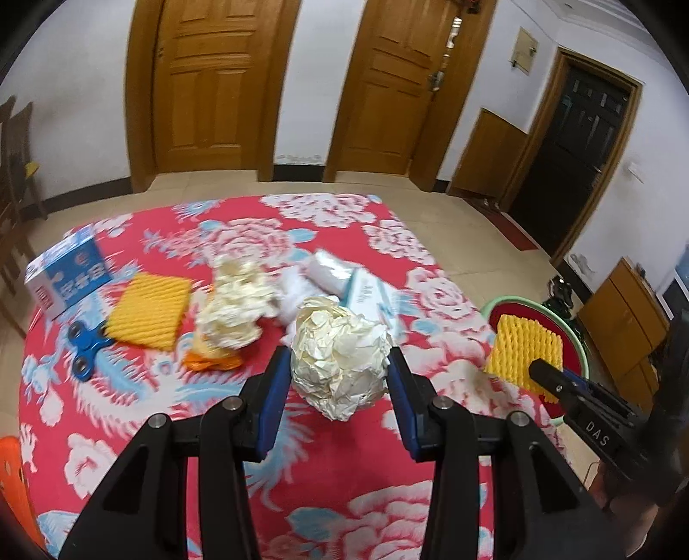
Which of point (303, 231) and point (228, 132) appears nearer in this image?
point (303, 231)

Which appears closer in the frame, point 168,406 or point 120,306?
point 168,406

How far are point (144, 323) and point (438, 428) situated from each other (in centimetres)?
23.8

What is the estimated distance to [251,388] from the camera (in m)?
0.084

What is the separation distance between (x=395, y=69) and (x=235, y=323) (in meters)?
2.122

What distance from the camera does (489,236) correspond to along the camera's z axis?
180.4cm

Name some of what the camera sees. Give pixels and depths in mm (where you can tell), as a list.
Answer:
- crumpled paper ball (340, 358): 112 mm
- blue box (67, 269)
- spinner (84, 345)
- floral tablecloth (345, 496): 147 mm

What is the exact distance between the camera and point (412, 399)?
0.262 ft

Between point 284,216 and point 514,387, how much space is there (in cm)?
37.9

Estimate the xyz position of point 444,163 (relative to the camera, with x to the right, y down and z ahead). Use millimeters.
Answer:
(866, -1022, 1949)

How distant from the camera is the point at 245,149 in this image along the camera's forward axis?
1.583 m

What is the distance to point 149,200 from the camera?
126.4cm

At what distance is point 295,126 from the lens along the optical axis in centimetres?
141.2

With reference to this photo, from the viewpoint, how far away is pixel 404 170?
2.213 meters

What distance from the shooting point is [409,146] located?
80.42 inches

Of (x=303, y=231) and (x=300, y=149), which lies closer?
(x=303, y=231)

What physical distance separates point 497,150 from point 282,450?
2641mm

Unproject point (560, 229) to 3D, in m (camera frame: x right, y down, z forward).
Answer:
(2.045, -0.518, 1.811)
